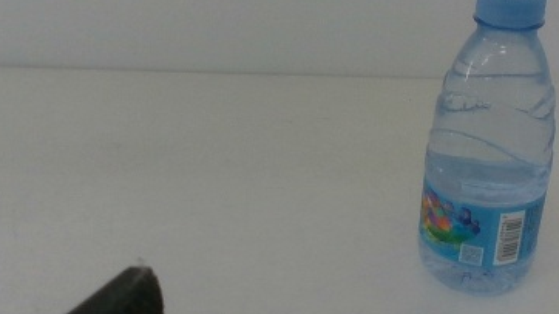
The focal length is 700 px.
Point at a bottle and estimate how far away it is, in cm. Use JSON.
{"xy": [490, 143], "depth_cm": 33.8}
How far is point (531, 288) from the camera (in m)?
0.386
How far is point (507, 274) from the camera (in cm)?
36.8
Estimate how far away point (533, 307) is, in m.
0.373
